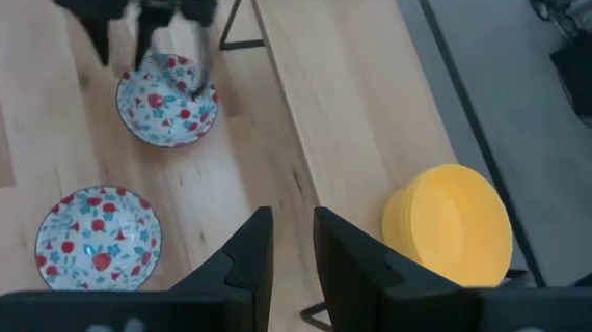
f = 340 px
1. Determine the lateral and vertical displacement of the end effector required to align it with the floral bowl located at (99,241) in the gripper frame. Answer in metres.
left by 0.198 meters and down by 0.167 meters
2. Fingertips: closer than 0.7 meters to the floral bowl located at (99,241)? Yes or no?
yes
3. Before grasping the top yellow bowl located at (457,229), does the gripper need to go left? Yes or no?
no
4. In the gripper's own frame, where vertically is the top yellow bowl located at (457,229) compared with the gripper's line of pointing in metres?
down by 0.133 meters
